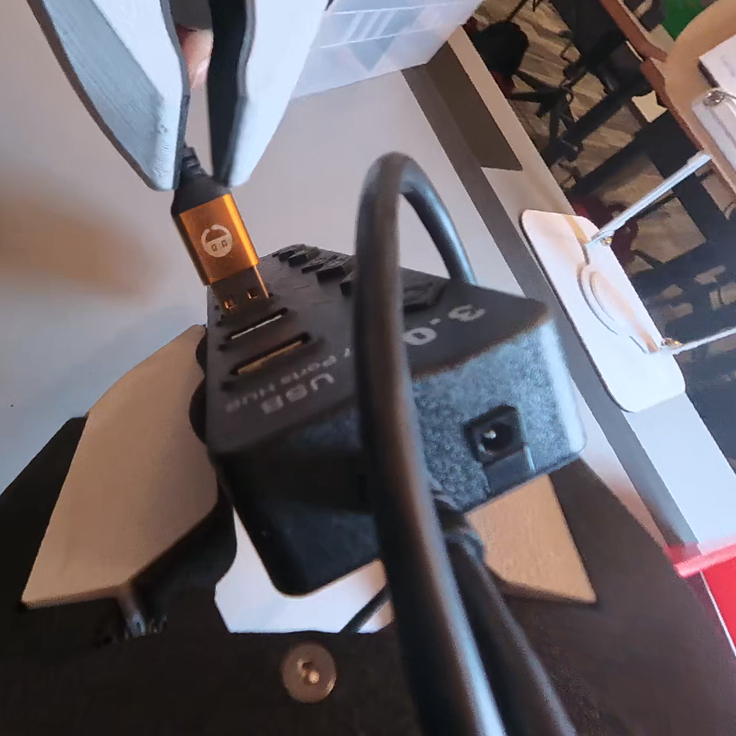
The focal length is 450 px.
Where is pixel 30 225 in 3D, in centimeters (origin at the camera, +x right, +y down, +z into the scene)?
(-16.3, -6.8, 19.4)

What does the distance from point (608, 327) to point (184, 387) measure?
0.483 metres

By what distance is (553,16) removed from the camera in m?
3.990

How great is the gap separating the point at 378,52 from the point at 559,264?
26.9 cm

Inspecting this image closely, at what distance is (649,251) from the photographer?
289.3cm

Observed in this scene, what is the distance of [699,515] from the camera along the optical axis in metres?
0.448

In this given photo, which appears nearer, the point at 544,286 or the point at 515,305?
the point at 515,305

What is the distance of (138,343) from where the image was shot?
0.672ft

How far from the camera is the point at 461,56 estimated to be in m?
0.584

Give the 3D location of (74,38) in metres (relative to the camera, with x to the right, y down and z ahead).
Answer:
(-0.050, -0.056, 0.069)

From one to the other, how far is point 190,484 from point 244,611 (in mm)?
147

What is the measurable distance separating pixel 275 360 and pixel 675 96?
1.594ft

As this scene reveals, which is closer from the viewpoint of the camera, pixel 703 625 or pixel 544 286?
pixel 703 625

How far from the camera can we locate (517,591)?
6.5 cm

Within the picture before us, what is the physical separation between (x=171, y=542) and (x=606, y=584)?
6.2 cm

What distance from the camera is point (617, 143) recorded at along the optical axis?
345.7 cm

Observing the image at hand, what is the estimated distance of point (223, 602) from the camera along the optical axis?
18.6 centimetres

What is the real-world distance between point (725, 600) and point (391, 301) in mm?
476

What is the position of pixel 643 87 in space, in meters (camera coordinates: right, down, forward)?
(0.934, -0.979, 1.689)

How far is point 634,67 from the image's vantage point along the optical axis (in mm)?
1766
